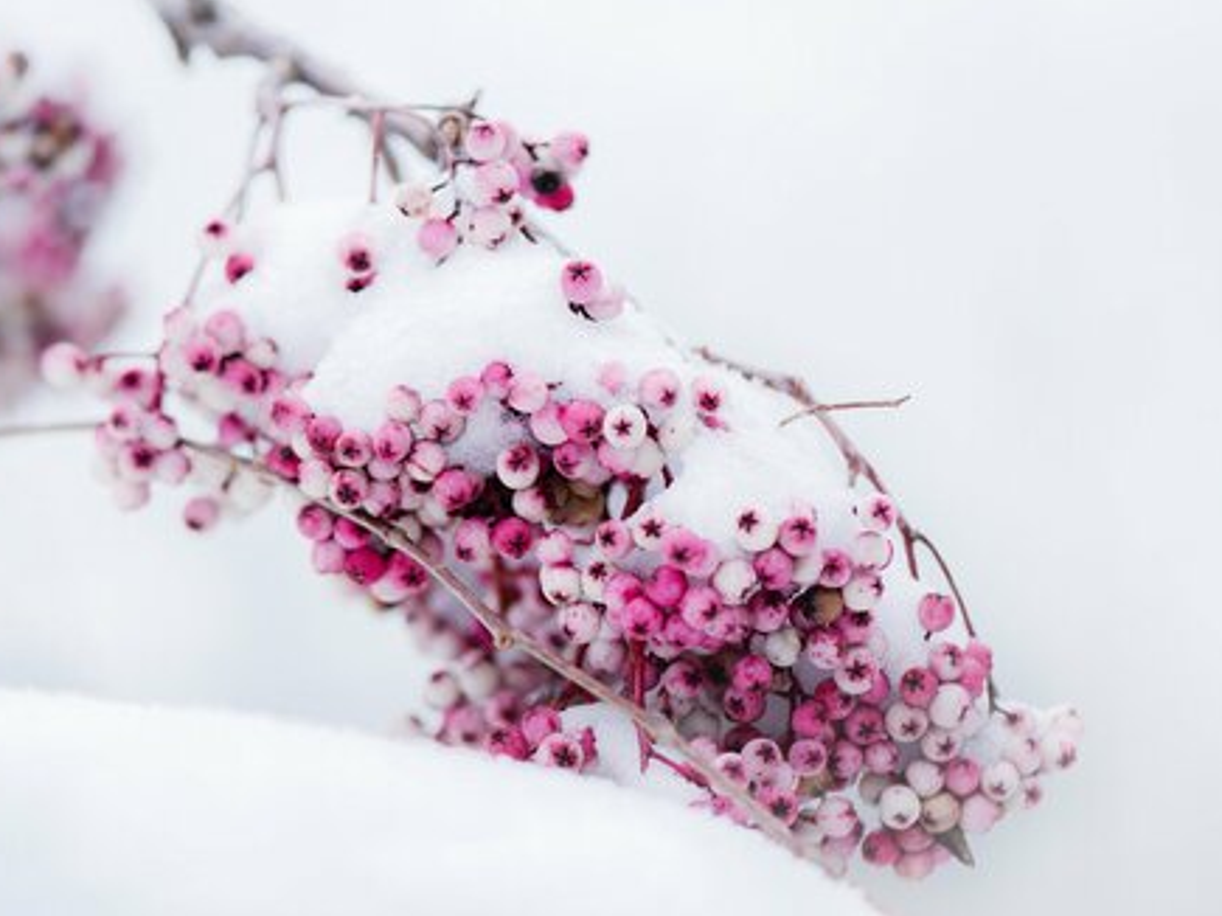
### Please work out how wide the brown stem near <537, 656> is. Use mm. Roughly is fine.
~3 mm.

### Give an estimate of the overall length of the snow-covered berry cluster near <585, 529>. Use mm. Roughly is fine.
~156 mm.

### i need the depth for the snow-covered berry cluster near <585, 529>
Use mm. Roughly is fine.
~442 mm.

